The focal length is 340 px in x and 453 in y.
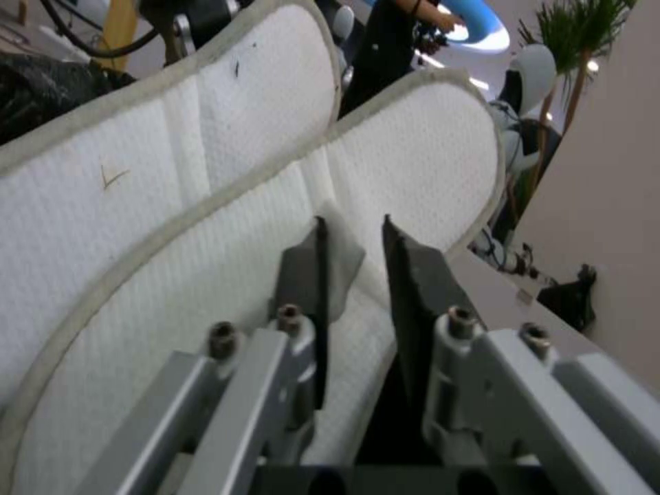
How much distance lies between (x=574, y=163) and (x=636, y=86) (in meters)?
0.349

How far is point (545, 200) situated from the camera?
1.963m

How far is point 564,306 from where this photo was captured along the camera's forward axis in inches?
62.48

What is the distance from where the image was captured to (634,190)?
1.496 metres

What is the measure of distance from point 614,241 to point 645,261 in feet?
0.501

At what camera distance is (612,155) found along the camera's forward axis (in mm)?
1642

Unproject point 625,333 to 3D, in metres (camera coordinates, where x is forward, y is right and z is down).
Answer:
(1.368, 1.204, 0.258)

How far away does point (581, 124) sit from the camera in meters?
1.863

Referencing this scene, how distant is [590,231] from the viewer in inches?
64.42

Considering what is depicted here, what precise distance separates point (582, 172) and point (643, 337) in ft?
2.426

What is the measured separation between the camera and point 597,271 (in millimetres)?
1546

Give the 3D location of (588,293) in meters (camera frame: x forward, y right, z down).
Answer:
(1.527, 1.176, 0.151)

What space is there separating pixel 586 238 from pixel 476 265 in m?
1.289

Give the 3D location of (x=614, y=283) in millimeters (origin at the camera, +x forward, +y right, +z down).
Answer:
(1464, 1241, 113)

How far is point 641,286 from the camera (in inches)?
53.63

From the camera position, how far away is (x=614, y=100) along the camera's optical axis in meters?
1.711

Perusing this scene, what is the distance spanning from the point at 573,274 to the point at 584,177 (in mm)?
417
